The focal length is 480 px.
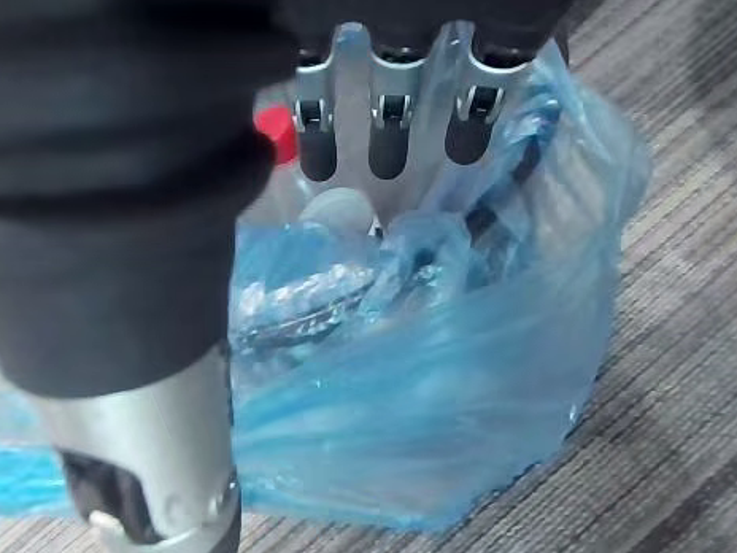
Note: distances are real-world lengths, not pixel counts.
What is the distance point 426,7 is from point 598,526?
0.354 meters

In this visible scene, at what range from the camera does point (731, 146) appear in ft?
1.397

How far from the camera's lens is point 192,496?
0.066 m

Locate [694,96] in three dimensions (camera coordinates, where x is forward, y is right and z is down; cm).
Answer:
(46.0, 29.7, -16.5)

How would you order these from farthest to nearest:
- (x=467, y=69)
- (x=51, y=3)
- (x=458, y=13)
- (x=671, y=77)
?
1. (x=671, y=77)
2. (x=467, y=69)
3. (x=458, y=13)
4. (x=51, y=3)

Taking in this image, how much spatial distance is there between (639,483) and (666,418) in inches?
1.92

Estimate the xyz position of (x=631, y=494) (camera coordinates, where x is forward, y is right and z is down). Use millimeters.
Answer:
(322, 169, 141)

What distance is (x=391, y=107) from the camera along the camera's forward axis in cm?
14.2

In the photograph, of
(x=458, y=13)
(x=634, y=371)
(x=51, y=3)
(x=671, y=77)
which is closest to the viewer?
(x=51, y=3)

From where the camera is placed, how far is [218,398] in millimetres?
67

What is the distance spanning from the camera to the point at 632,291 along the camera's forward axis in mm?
393

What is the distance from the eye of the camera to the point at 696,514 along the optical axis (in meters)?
0.308

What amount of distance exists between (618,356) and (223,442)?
0.364 meters

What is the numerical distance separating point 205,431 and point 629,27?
0.610 meters

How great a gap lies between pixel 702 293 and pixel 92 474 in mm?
425

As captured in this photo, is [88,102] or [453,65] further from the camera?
[453,65]

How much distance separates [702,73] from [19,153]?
22.70 inches

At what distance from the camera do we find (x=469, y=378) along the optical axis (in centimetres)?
16.4

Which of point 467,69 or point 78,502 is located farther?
point 467,69

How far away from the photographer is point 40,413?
0.059 meters

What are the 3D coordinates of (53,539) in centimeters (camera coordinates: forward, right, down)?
(43.9, -30.0, 24.9)

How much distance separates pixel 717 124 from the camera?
0.440 metres
